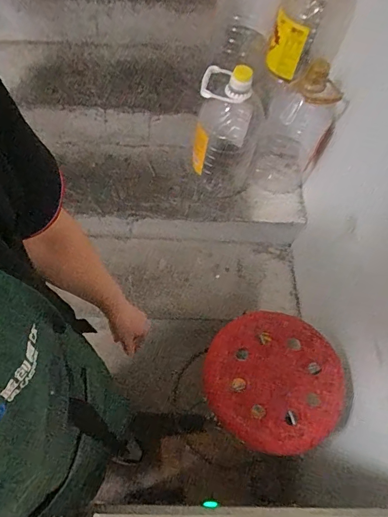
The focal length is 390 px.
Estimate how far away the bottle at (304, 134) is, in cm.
105.5
